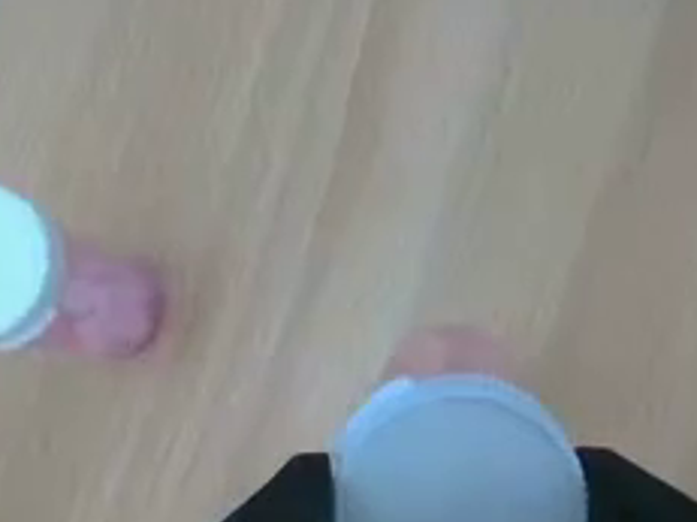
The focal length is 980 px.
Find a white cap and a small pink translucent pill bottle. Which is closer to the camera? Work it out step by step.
White cap: pixel (457, 469), depth ≈ 9.7 cm
Small pink translucent pill bottle: pixel (7, 288), depth ≈ 15.5 cm
Comparison: 9.7 < 15.5
Closer: white cap
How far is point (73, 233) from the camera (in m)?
0.220
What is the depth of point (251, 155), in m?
0.217
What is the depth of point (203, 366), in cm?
21.4
